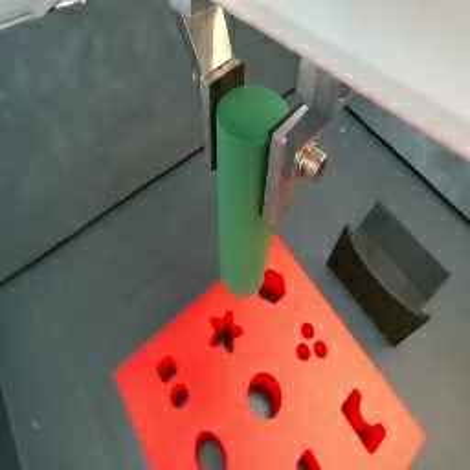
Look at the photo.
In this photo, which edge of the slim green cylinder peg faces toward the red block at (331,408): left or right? right
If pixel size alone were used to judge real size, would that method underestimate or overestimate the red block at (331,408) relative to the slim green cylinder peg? underestimate
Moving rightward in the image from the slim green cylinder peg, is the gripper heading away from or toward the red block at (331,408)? toward
